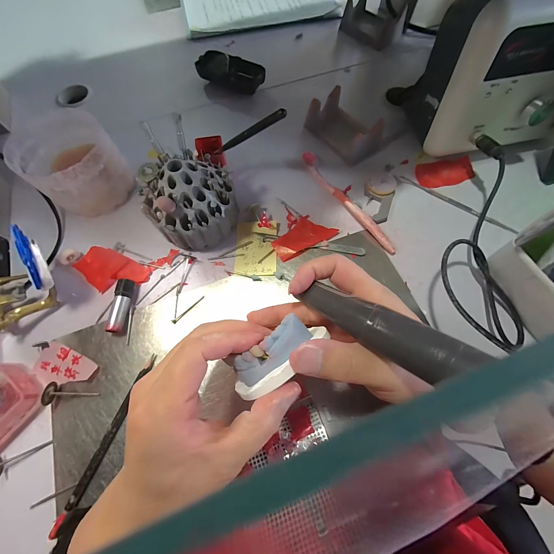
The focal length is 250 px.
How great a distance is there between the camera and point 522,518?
1.193ft

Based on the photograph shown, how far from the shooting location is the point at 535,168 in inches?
13.89

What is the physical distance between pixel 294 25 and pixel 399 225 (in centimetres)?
46.4

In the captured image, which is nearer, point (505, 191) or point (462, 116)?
point (462, 116)

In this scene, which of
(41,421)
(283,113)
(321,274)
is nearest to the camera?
(321,274)

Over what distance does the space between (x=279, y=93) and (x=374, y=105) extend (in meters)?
0.16

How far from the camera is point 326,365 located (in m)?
0.14

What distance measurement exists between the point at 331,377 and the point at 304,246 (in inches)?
7.59

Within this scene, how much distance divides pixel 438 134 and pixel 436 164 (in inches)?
1.63

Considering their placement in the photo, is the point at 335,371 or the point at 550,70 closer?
the point at 335,371

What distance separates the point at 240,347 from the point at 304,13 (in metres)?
0.66

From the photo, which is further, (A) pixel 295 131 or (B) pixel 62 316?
(A) pixel 295 131

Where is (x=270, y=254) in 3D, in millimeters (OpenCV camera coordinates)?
(-8, -27, 309)

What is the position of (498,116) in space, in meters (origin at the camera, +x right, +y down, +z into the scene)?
(0.280, -0.203, 0.313)

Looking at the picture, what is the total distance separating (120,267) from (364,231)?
0.30 metres

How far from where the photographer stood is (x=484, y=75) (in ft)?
0.88

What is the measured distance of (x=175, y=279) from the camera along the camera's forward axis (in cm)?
29.8

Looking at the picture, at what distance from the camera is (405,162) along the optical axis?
362 millimetres

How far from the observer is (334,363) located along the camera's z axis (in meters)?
0.14

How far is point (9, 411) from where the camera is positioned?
0.23m

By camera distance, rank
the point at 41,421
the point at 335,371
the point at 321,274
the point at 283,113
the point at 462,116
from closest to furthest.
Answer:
the point at 335,371 → the point at 321,274 → the point at 283,113 → the point at 41,421 → the point at 462,116

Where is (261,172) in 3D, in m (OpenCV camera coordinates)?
(-0.022, -0.151, 0.358)

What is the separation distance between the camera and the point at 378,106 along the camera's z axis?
41.0 centimetres
